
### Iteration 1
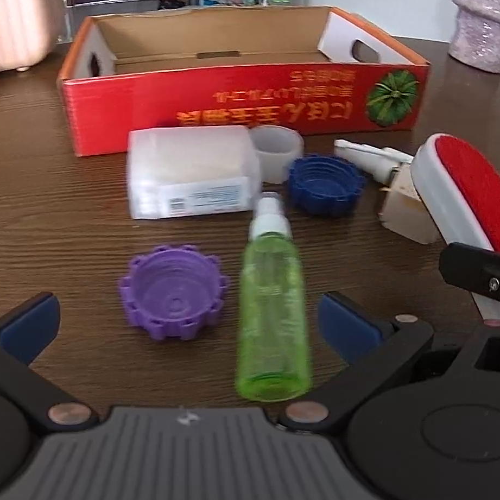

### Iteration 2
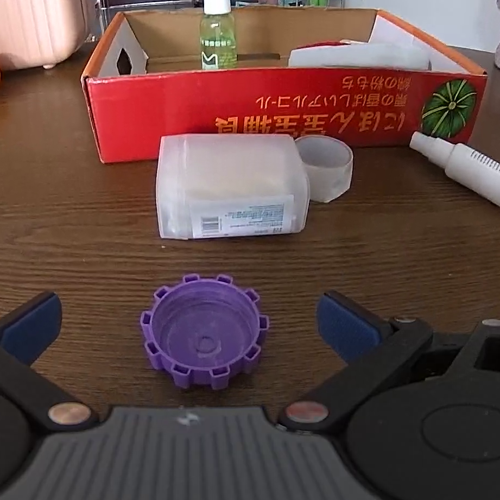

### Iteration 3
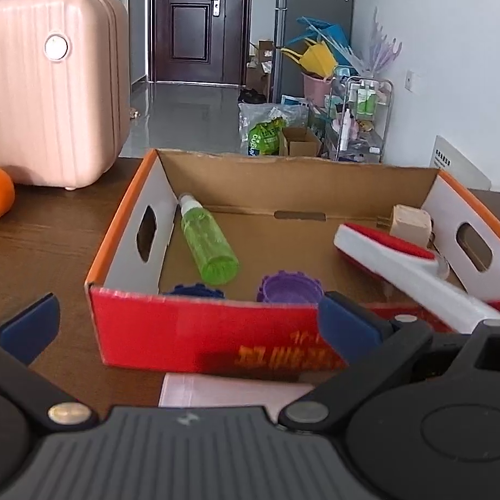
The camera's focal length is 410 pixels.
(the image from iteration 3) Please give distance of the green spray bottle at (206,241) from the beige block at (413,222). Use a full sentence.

The beige block at (413,222) lies at a distance from the green spray bottle at (206,241) of about 21.0 cm.

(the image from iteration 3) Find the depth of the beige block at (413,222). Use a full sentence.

The camera's distance to the beige block at (413,222) comes out to 36.3 cm.

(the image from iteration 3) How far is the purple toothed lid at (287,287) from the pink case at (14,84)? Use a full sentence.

The segment joining the purple toothed lid at (287,287) and the pink case at (14,84) has a length of 35.2 cm.

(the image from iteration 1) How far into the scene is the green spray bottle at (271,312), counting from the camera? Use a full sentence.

From where the picture was taken, the green spray bottle at (271,312) is about 18.0 cm away.

